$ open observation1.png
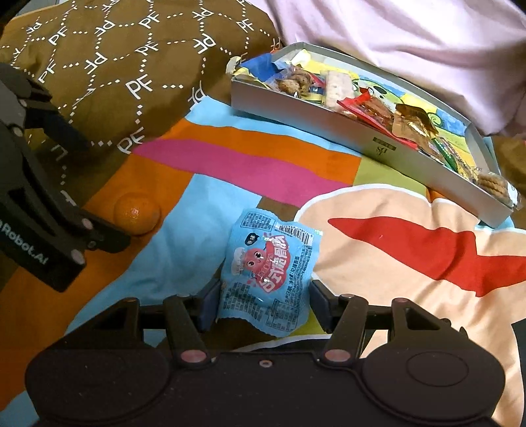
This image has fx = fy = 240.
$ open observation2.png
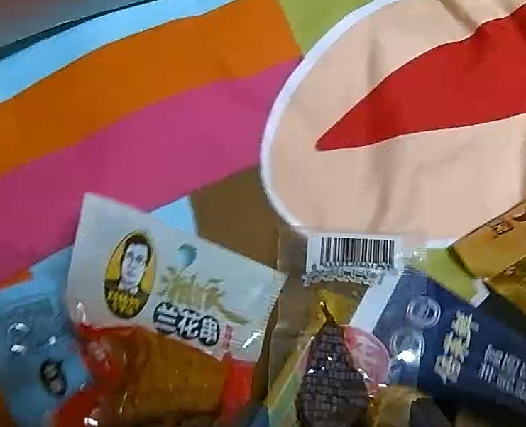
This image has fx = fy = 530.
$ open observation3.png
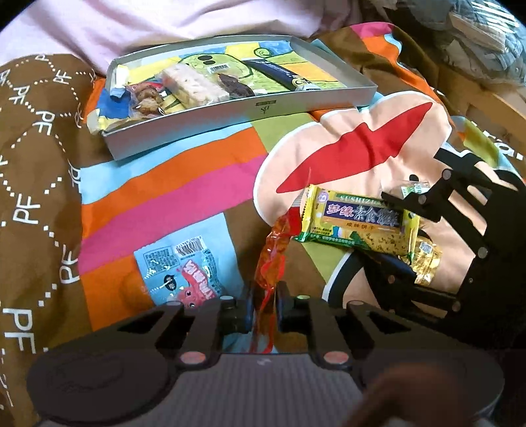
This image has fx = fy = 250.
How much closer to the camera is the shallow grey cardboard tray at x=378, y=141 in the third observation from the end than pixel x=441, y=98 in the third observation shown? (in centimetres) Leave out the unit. 11
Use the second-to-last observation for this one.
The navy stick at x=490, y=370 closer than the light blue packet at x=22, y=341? nope
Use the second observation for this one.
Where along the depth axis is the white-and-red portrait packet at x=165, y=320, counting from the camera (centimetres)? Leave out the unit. 16
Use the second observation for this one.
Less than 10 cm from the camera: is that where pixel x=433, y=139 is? nope
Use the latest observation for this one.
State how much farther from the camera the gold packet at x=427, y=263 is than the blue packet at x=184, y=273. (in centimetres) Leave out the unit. 3
